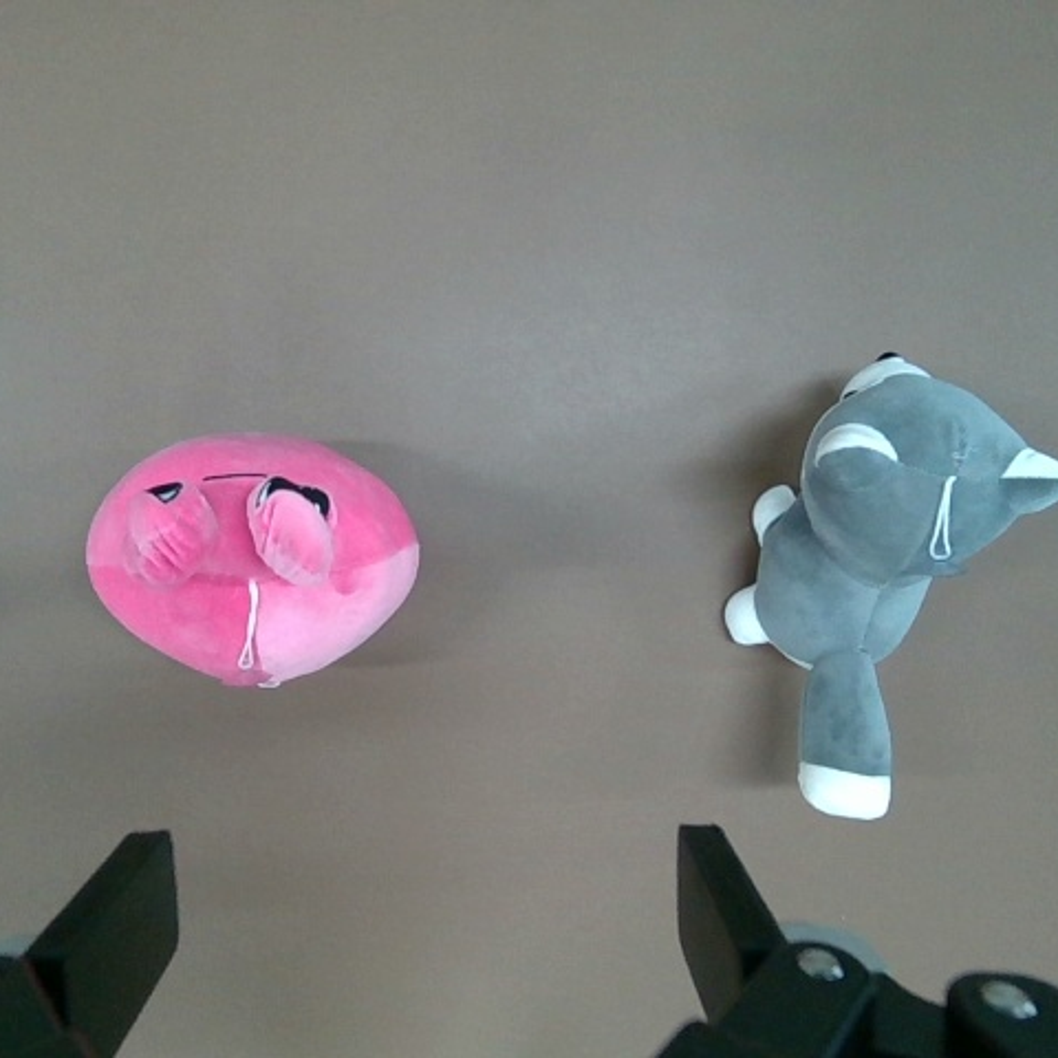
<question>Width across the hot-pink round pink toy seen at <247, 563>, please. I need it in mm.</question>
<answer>About 166 mm.</answer>
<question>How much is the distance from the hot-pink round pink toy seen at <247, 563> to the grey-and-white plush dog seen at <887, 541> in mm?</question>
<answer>About 342 mm.</answer>
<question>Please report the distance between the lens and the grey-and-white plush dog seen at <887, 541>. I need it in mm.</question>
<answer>About 464 mm.</answer>
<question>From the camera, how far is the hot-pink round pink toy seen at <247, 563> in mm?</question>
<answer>About 434 mm.</answer>
